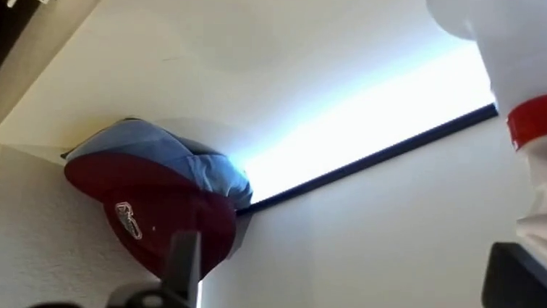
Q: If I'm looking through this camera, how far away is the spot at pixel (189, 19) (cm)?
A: The distance between the lens and the spot at pixel (189, 19) is 54.5 cm.
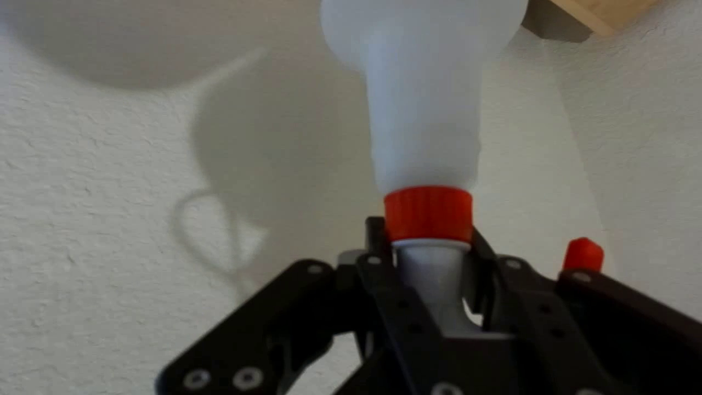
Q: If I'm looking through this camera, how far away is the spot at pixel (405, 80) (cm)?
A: The distance between the lens and the spot at pixel (405, 80) is 15.1 cm.
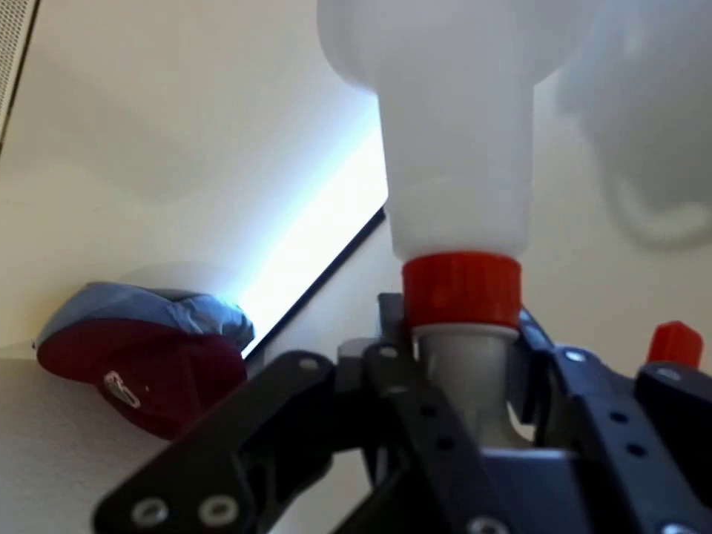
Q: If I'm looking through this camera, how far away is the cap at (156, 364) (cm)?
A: The distance between the lens and the cap at (156, 364) is 69.0 cm.
